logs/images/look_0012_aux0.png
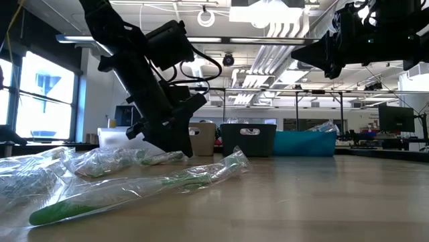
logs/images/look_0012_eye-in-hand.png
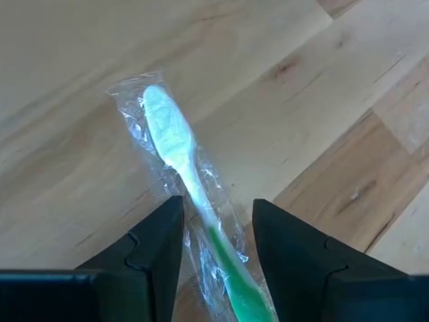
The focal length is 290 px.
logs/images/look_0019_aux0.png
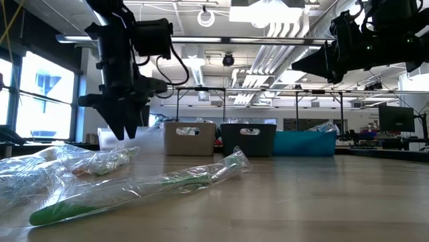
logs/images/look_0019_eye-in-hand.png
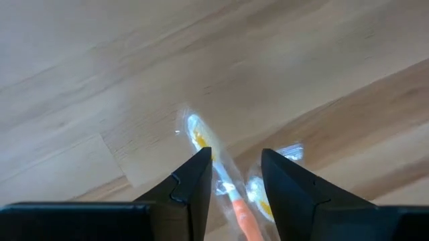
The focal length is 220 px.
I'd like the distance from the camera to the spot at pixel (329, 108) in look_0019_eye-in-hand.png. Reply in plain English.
Around 5.8 in.
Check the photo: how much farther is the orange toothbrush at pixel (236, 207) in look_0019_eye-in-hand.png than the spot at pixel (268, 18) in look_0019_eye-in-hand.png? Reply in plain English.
Around 1.0 in, I think.
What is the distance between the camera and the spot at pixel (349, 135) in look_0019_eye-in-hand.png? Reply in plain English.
Looks like 6.0 in.
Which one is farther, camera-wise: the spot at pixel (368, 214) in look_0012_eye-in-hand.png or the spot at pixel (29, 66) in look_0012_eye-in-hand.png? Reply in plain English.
The spot at pixel (368, 214) in look_0012_eye-in-hand.png, I'd say.
